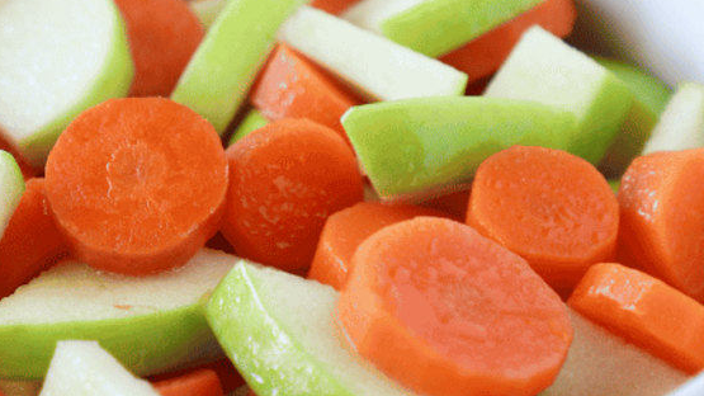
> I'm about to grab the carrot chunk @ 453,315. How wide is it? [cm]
Approx. 3cm
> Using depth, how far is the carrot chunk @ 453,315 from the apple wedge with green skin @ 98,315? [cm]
Approx. 5cm
